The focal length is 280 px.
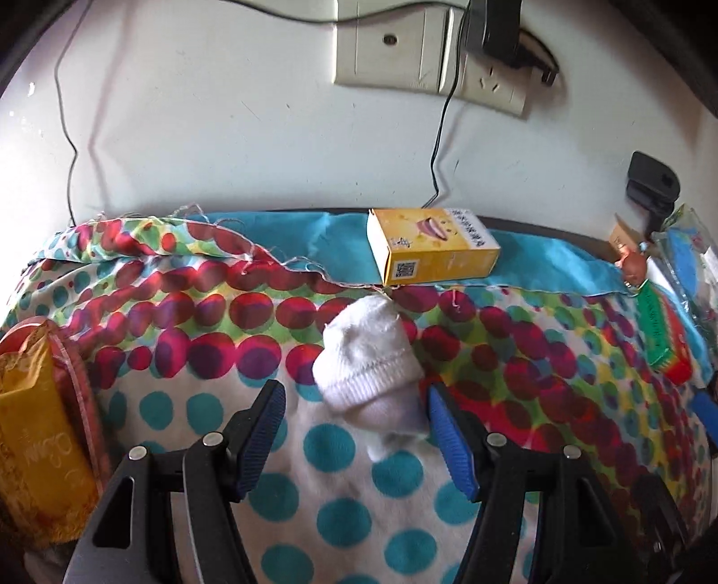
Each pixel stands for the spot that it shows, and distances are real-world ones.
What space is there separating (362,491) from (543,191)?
0.327m

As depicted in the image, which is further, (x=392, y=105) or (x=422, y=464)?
(x=392, y=105)

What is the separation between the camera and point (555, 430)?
0.398ft

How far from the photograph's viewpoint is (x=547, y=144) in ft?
0.627

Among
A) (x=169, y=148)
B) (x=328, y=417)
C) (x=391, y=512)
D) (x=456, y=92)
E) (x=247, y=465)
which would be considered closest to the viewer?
(x=247, y=465)

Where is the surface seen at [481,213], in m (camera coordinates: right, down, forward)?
(0.137, -0.105, 0.263)

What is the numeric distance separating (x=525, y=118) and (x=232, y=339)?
30.8cm

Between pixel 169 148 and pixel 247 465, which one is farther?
pixel 169 148

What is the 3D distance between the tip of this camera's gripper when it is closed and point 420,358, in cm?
4.4

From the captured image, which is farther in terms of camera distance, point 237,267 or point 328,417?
point 237,267

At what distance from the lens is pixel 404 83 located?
15.9cm

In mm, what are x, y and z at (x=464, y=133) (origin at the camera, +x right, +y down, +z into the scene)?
(98, -159, 196)

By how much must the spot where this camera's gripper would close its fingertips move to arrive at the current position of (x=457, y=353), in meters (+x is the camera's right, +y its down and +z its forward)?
(0.061, -0.009, 0.024)

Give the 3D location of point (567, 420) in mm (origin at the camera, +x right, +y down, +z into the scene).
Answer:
(133, 69, 124)

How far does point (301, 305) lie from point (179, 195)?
0.190 m

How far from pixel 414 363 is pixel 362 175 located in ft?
0.617

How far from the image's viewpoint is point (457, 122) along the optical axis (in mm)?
188

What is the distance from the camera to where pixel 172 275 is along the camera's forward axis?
7.15 inches

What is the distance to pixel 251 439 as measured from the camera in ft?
0.245

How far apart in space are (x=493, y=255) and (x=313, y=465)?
0.174m

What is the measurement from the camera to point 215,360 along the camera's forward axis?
0.143 metres

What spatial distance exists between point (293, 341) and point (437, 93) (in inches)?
8.67

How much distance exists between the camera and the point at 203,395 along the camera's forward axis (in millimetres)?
129

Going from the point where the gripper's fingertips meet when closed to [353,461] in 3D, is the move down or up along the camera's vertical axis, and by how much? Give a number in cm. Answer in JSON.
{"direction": "down", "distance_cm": 3.6}

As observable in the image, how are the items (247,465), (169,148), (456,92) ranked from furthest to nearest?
(169,148), (456,92), (247,465)

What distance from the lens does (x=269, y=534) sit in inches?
3.53

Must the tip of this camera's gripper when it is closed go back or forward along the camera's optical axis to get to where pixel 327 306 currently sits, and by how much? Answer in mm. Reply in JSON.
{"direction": "forward", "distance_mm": 42}
